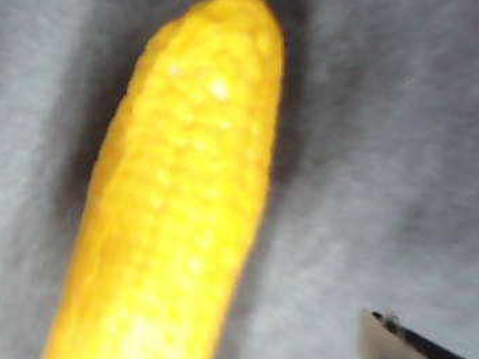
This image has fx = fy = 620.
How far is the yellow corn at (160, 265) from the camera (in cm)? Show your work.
Real size ~ 3.7 cm
Opposite edges: (76, 241), (234, 287)
Size in pixels = sqrt((234 - 76)**2 + (287 - 241)**2) = 165 px
Distance from the camera = focal length * real size / size in pixels = 620 * 3.7 / 165 = 13.9 cm
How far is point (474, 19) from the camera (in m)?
0.147
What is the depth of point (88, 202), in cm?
14.0
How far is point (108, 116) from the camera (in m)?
0.161
